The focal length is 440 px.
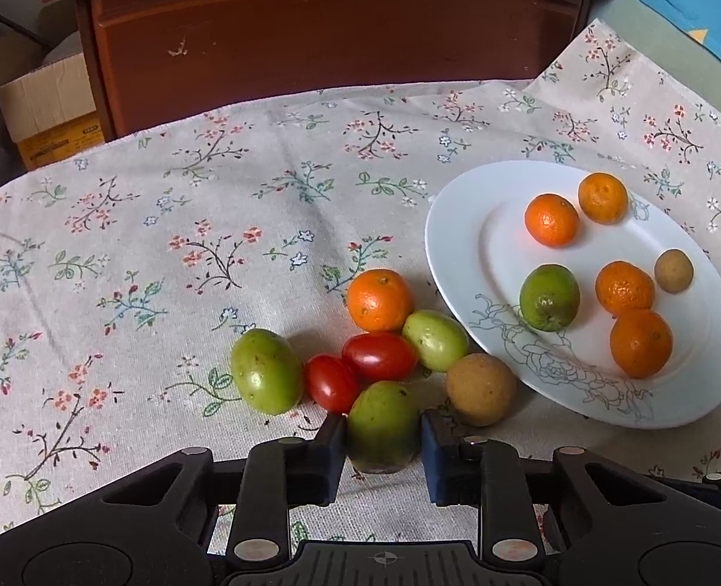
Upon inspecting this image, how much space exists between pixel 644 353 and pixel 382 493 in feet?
0.434

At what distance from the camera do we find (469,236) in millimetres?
238

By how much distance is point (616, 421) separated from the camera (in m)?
0.156

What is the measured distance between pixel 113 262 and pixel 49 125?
0.288m

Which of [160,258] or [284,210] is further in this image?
[284,210]

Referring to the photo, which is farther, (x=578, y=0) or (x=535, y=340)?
(x=578, y=0)

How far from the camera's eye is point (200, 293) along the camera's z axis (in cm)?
21.5

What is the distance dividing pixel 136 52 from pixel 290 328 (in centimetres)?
24.6

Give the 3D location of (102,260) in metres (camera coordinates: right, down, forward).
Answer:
(-0.152, -0.021, 0.228)

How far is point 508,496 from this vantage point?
74mm

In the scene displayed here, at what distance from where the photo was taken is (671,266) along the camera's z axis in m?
0.214

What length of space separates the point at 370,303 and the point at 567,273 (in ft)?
0.312

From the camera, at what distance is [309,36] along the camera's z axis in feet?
0.995

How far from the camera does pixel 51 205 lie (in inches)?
10.21

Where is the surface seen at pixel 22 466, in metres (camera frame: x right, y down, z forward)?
(-0.154, 0.074, 0.143)

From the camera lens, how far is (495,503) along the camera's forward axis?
0.072 m

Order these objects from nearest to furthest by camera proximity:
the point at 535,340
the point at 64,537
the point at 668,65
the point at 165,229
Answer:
the point at 64,537, the point at 535,340, the point at 165,229, the point at 668,65
